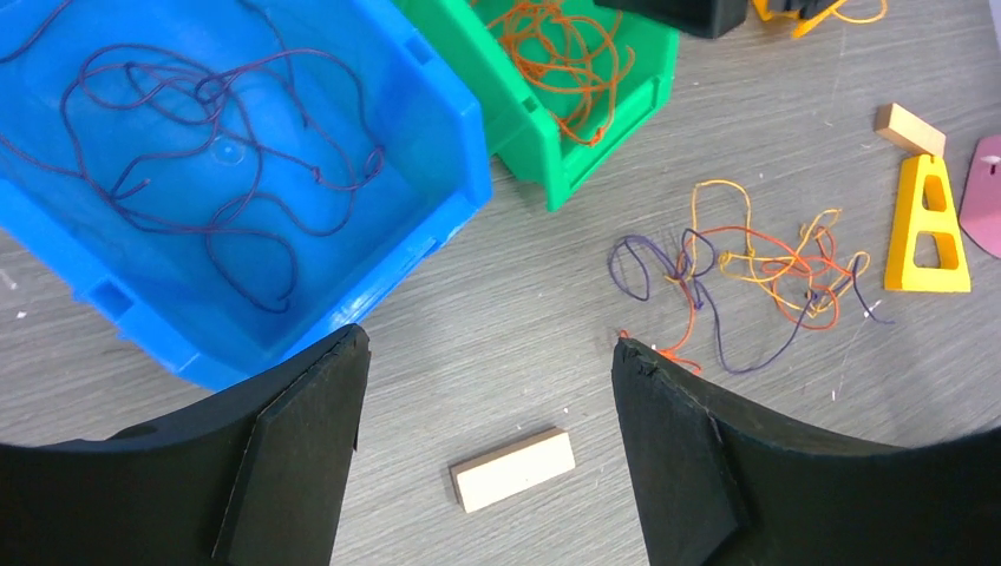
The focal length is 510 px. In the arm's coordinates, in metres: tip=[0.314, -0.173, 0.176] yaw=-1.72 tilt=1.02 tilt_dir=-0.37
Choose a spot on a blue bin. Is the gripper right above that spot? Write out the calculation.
Blue bin: at (78, 230)
Where the gripper would land: (400, 342)
Gap right in the image ≈ -0.127 m
Gap up in the image ≈ 0.040 m
Image right, in the arm's axes = (cos(yaw), sin(yaw)) = (cos(-1.72), sin(-1.72)) = (-0.149, -0.989)
Image up, in the arm's axes = (-sin(yaw), cos(yaw)) = (0.989, -0.149)
Move = gap right × image right + gap up × image up = -0.127 × (-0.149, -0.989) + 0.040 × (0.989, -0.149) = (0.058, 0.120) m
Target = tip + move = (0.314, -0.173) + (0.058, 0.120) = (0.372, -0.053) m
Distance to move = √(0.058² + 0.120²) = 0.133 m
Lined up (within 0.02 m)? 0.133 ≥ 0.02, so no
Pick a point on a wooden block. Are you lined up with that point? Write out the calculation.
Wooden block: at (498, 474)
Where the gripper would land: (400, 342)
Gap right in the image ≈ 0.058 m
Gap up in the image ≈ -0.078 m
Image right, in the arm's axes = (cos(yaw), sin(yaw)) = (cos(-1.72), sin(-1.72)) = (-0.149, -0.989)
Image up, in the arm's axes = (-sin(yaw), cos(yaw)) = (0.989, -0.149)
Move = gap right × image right + gap up × image up = 0.058 × (-0.149, -0.989) + (-0.078) × (0.989, -0.149) = (-0.086, -0.046) m
Target = tip + move = (0.314, -0.173) + (-0.086, -0.046) = (0.228, -0.219) m
Distance to move = √((-0.086)² + (-0.046)²) = 0.098 m
Lined up (within 0.02 m)? 0.098 ≥ 0.02, so no
